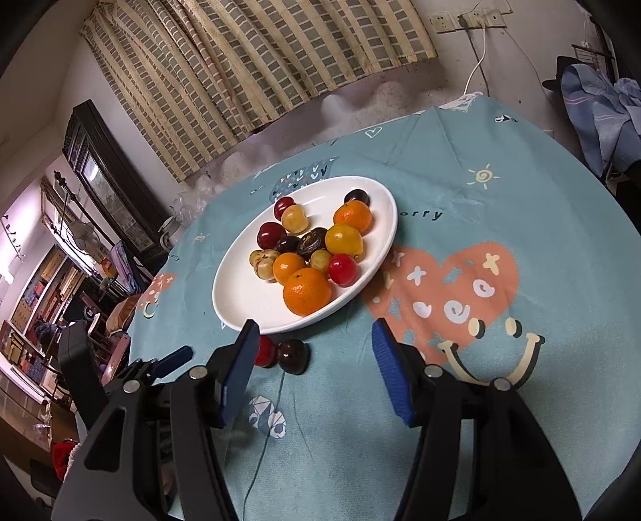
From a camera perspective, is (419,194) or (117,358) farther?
(117,358)

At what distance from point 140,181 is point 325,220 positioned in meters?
1.670

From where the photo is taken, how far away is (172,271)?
1.745ft

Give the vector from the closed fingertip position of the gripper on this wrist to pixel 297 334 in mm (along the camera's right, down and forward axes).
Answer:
(-20, 34, 107)

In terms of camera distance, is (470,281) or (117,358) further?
(117,358)

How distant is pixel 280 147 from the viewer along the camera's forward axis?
1098 millimetres

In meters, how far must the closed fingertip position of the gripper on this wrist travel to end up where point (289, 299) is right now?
0.101

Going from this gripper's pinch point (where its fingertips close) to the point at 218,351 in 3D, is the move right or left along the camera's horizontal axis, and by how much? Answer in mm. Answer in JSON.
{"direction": "left", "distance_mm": 41}

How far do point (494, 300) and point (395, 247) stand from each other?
0.393ft

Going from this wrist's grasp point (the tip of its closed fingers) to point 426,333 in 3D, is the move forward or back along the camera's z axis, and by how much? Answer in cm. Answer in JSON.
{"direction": "forward", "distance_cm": 4.1}

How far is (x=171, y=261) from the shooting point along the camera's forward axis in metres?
0.588

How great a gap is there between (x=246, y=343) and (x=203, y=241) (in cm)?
51.8

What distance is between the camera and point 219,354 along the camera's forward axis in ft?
0.286

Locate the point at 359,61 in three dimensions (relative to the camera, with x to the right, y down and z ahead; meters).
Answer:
(0.161, -0.765, 0.693)

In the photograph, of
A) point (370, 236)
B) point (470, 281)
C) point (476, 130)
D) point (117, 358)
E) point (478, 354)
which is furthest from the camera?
point (117, 358)

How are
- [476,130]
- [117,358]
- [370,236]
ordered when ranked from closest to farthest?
[370,236], [476,130], [117,358]

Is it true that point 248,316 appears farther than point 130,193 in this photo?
No

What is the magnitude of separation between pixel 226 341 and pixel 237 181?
1196 millimetres

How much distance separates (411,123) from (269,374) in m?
0.519

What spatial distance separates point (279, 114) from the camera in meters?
0.814

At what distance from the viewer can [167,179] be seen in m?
1.339

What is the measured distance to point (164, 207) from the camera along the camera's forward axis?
1.518m

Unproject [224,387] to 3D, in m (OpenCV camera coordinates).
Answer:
(-0.031, 0.042, 0.070)

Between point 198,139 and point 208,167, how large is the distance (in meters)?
0.198

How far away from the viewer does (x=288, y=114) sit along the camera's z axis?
0.965m

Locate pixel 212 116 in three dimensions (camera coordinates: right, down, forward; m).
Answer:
(-0.469, -0.648, 0.884)

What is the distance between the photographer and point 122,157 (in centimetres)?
117.8
